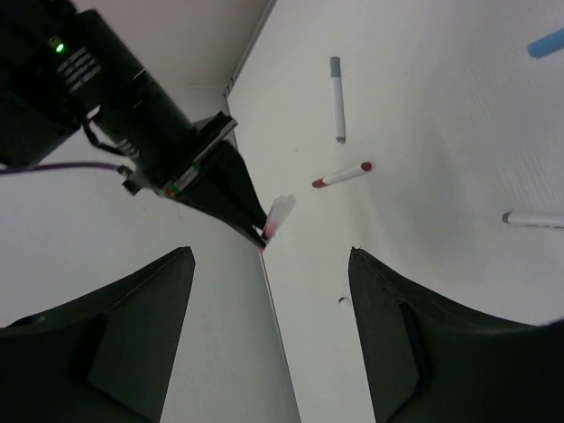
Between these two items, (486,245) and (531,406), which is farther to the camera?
(486,245)

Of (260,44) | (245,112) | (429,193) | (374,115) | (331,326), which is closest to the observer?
(429,193)

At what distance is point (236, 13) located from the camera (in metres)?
0.760

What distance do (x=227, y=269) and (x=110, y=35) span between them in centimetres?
59.4

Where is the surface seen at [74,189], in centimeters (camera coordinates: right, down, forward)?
(-41.9, -4.4, 71.1)

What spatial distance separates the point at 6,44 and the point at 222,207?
16.0 centimetres

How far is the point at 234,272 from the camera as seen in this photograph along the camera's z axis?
0.783 metres

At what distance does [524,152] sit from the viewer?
11.78 inches

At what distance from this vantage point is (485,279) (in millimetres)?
335

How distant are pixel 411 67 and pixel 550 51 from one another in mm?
140

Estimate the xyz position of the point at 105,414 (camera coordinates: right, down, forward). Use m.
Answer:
(-0.041, 0.047, 0.080)

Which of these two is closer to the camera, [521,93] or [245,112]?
[521,93]

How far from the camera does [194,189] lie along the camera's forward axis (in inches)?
10.08

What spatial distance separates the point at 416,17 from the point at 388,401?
409 millimetres

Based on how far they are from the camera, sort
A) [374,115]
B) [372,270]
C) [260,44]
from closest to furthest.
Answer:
[372,270], [374,115], [260,44]

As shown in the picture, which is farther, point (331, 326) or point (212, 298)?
point (212, 298)

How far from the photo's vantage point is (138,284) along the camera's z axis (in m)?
0.102

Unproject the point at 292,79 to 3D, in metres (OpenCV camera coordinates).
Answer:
(0.019, -0.226, 0.607)

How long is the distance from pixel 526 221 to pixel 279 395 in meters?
0.603

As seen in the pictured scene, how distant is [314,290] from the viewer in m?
0.587

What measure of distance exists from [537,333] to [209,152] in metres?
0.246

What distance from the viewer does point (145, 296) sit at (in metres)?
0.102

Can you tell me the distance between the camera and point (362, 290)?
0.127 meters
